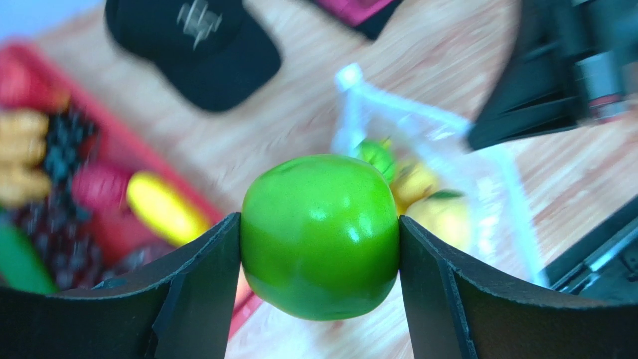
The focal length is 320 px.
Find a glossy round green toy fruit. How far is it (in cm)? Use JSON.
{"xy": [320, 223], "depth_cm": 11.8}
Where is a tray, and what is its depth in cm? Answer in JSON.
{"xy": [120, 233], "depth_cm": 42.9}
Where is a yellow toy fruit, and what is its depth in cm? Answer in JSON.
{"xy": [162, 210], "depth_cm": 38.2}
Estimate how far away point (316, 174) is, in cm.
12.7
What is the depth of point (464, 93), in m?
0.511
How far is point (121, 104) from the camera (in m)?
0.461
